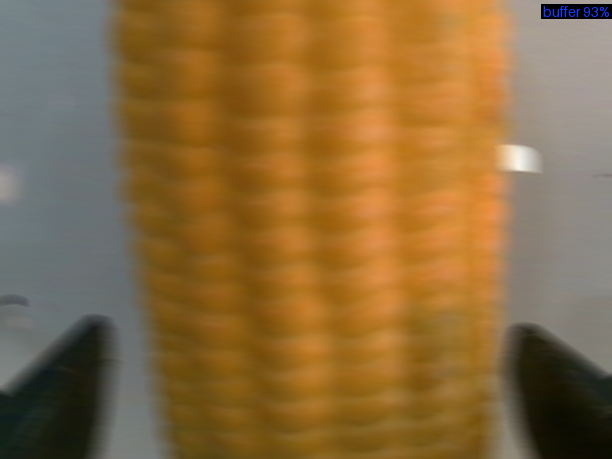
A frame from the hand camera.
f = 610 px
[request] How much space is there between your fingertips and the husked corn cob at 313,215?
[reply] 0.041 m
